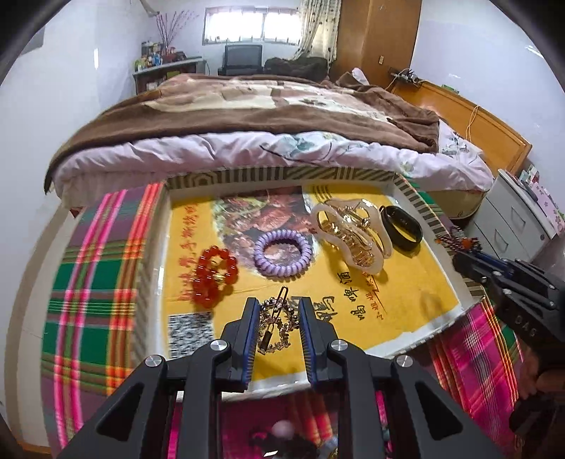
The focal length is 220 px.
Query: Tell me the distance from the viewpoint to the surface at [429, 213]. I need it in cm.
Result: about 23.9 cm
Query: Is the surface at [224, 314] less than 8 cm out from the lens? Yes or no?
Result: no
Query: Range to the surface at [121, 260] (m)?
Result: about 0.185 m
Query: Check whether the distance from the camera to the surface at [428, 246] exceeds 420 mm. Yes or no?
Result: no
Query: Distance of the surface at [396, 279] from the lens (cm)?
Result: about 20.1 cm
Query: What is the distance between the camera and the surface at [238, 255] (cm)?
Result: about 20.1 cm
